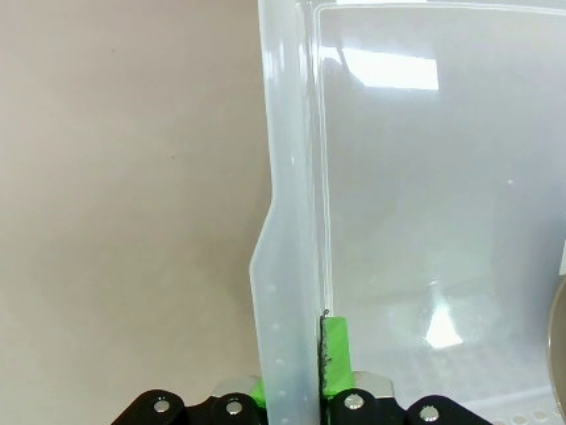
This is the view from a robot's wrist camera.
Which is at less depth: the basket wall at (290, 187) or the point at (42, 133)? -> The basket wall at (290, 187)
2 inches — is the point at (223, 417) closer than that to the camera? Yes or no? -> No
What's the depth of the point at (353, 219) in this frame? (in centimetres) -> 20.0 centimetres
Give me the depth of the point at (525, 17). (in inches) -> 6.5 inches
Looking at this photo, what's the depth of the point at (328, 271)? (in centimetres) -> 20.7 centimetres
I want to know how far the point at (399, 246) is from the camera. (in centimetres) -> 20.4 centimetres
